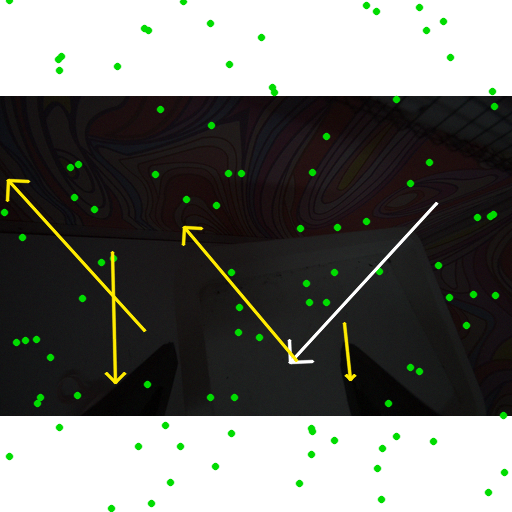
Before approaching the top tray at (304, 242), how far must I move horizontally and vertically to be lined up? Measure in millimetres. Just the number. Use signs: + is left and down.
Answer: (-42, -23)
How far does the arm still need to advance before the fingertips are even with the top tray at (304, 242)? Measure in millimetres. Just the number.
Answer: 85
